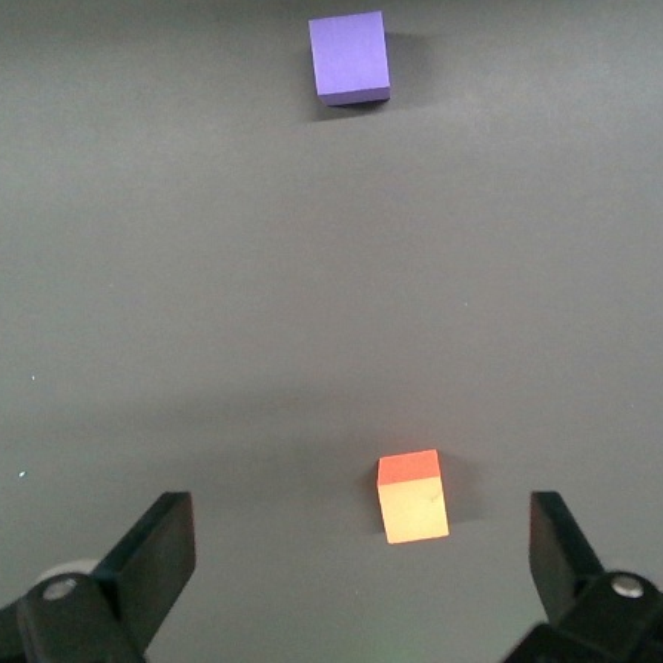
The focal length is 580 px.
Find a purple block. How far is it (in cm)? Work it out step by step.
Location: (349, 51)
Opposite edges: (313, 63), (385, 55)
Apparent size = sqrt((385 - 313)**2 + (63 - 55)**2) = 72 px
Physical size ~ 6.0 cm
Depth = focal length * physical size / apparent size = 580 * 6.0 / 72 = 48.3 cm
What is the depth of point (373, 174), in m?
0.55
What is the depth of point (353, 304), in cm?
56.8
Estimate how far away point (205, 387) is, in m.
0.59
